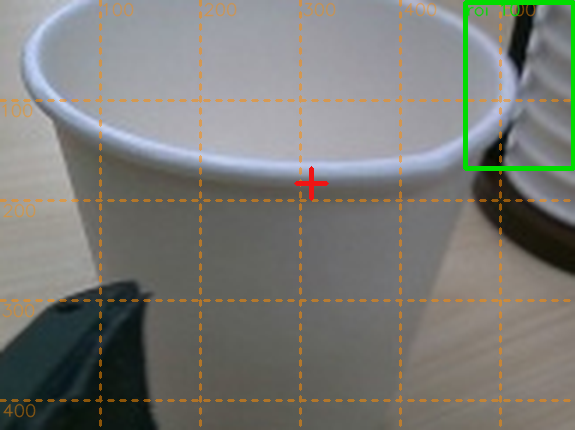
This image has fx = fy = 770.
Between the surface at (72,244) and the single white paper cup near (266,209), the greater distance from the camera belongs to the surface at (72,244).
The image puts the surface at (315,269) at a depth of 12.4 cm.
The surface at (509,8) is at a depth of 47.5 cm.
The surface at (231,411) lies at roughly 15.0 cm from the camera.
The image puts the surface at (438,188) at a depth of 12.3 cm.
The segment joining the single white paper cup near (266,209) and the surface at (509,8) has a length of 40.7 cm.
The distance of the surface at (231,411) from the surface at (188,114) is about 6.9 cm.
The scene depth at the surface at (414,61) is 16.8 cm.
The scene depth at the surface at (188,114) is 18.0 cm.
